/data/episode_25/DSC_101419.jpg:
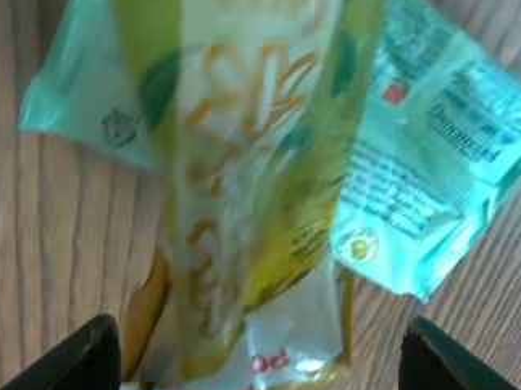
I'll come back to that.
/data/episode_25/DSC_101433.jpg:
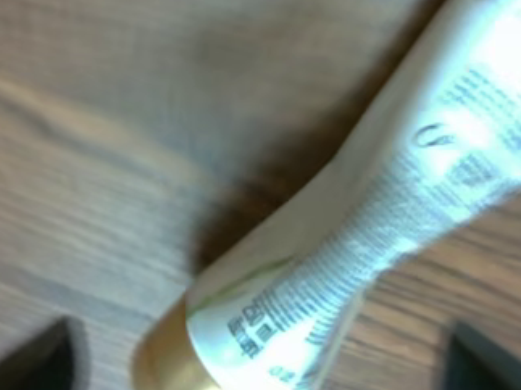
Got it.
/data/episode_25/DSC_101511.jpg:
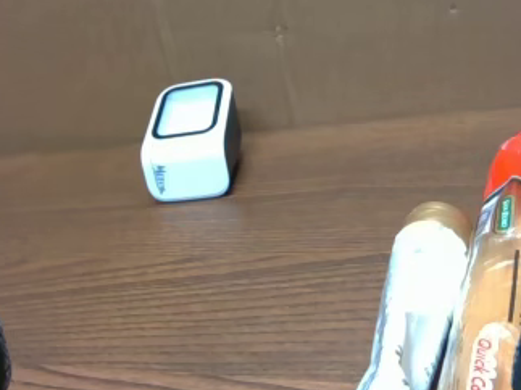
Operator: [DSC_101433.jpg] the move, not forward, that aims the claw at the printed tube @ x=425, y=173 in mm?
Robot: right: 40 / up: 14
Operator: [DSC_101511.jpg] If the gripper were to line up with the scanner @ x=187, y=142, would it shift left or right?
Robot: left
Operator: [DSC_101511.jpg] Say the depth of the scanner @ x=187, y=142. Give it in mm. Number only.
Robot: 528
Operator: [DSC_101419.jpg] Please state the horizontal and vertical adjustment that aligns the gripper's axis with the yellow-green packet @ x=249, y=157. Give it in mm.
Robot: left: 1 / up: 36
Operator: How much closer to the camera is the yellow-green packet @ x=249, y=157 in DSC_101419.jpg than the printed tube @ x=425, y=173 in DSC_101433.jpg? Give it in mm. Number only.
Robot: 43
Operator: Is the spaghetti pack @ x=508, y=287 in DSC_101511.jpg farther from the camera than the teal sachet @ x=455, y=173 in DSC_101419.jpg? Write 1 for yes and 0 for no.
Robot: 1
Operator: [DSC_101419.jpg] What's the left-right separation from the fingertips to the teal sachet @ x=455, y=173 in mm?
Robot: right: 47
